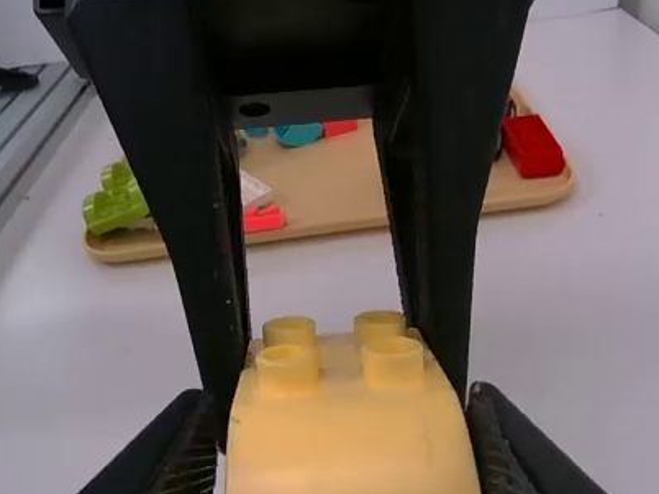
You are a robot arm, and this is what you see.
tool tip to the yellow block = 1.5 cm.
